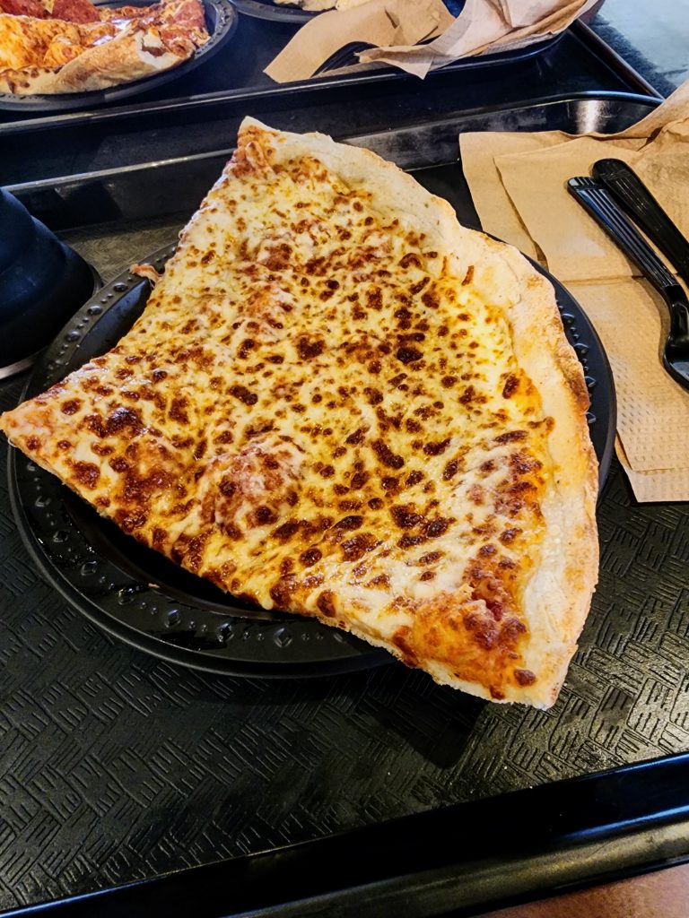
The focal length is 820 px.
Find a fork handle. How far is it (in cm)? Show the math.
Position in the image: (622, 231)
Edge pixels: (576, 178), (674, 291)
Apparent span = √((674 - 576)² + (291 - 178)²) = 150 px
Actual span ≈ 7.5 cm
Depth = focal length · actual span / apparent span = 820 · 7.5 / 150 = 41.0 cm
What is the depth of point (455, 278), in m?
0.354
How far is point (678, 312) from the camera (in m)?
0.368
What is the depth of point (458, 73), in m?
0.529
